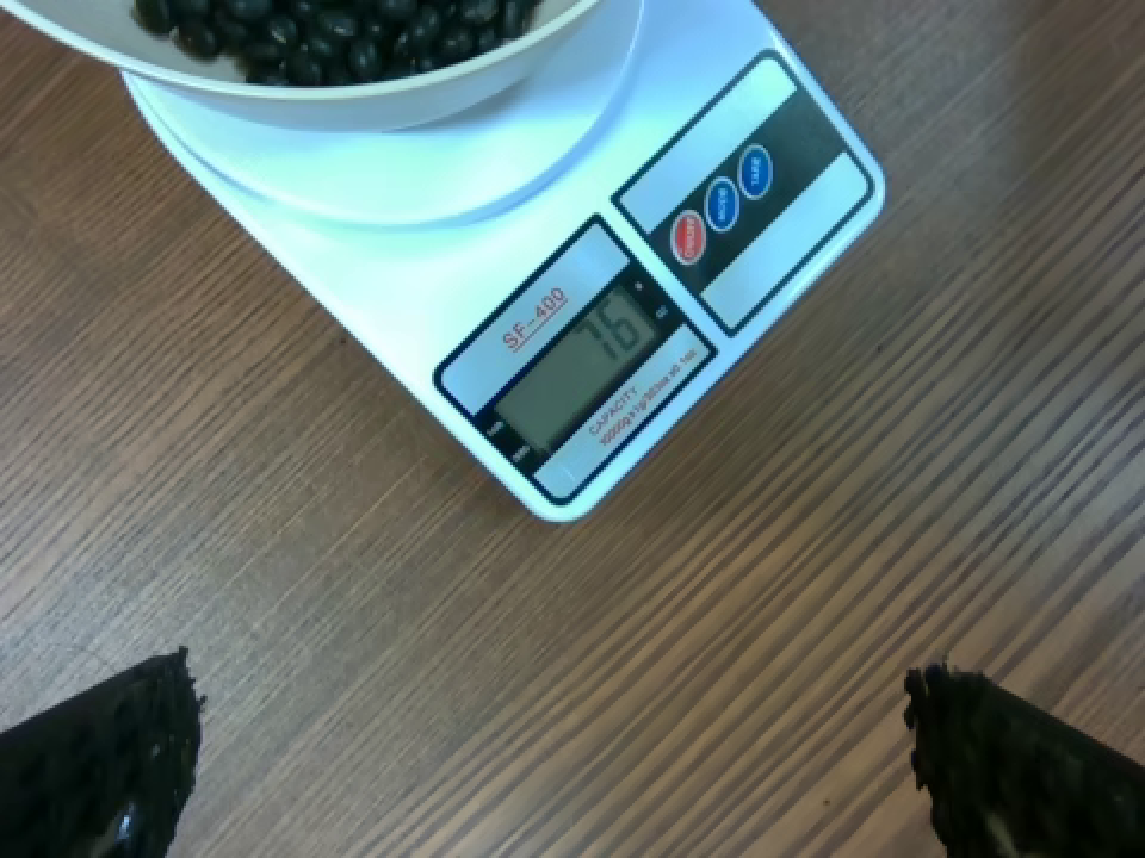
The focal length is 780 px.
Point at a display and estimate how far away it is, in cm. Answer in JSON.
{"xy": [611, 334], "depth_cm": 22.8}
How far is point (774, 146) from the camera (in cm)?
23.2
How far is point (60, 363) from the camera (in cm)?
22.5
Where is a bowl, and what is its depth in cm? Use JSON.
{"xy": [442, 98], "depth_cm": 15.0}
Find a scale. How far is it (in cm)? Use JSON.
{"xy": [559, 246], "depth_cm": 22.1}
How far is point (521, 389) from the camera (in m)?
0.223
